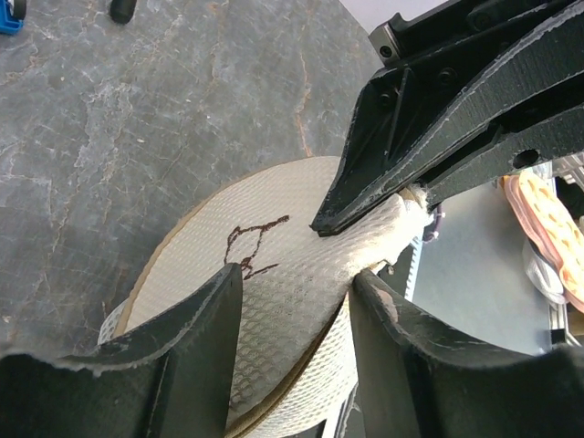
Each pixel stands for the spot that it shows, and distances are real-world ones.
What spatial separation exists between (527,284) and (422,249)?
0.326m

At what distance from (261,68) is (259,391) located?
0.415 metres

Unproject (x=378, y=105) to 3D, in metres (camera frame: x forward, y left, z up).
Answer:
(0.176, -0.039, 0.051)

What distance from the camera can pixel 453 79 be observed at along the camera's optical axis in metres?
0.156

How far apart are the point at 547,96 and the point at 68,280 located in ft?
0.966

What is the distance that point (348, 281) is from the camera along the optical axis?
0.440 feet

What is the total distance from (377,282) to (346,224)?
0.038 meters

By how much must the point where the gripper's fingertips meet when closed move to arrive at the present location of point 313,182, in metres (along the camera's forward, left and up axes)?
(0.042, -0.010, 0.037)

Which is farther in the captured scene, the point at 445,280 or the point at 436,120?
the point at 445,280

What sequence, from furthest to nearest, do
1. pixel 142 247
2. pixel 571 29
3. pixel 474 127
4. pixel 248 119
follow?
pixel 248 119, pixel 142 247, pixel 474 127, pixel 571 29

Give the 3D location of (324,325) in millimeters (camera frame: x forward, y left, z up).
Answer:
(133, -11, -36)

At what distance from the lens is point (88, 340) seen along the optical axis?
0.885 feet

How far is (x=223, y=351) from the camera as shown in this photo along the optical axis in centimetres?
10.8

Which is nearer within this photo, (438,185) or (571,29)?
(571,29)

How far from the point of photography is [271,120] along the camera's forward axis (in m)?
0.454

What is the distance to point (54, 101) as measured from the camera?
0.309m

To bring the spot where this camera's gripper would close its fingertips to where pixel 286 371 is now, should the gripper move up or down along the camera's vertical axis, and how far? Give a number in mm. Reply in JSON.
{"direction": "down", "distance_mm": 33}

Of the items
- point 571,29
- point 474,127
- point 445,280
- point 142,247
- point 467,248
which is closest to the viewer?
point 571,29

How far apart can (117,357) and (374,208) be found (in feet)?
0.348

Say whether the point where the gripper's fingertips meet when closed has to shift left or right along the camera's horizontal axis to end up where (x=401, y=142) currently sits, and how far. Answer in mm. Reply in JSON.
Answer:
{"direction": "right", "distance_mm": 42}

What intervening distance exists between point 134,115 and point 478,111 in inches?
11.82

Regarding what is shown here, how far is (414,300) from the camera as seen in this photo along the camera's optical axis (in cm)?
50.2

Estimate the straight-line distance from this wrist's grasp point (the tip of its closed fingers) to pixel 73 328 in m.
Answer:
0.197

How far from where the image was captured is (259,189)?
0.694 ft

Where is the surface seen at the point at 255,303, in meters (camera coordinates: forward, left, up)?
(0.150, 0.014, -0.032)

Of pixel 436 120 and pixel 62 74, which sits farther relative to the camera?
pixel 62 74

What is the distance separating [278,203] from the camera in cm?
19.4
